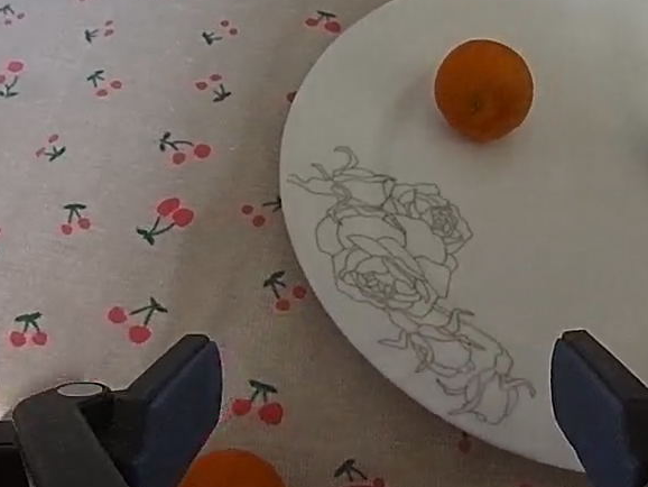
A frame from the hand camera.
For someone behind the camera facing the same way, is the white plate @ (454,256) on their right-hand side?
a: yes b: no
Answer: a
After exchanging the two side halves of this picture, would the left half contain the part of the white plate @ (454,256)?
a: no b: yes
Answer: b
